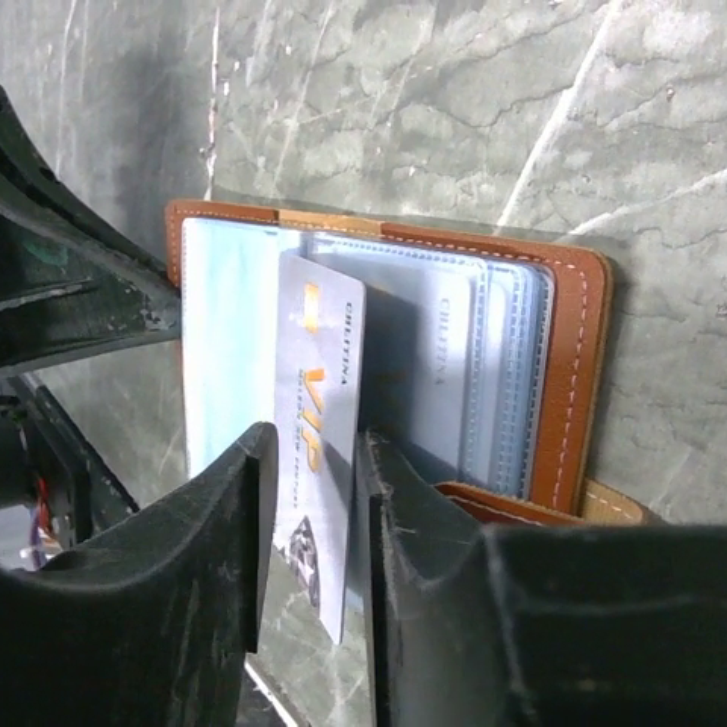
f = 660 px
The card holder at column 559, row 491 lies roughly 5.4 cm from the fingertips.
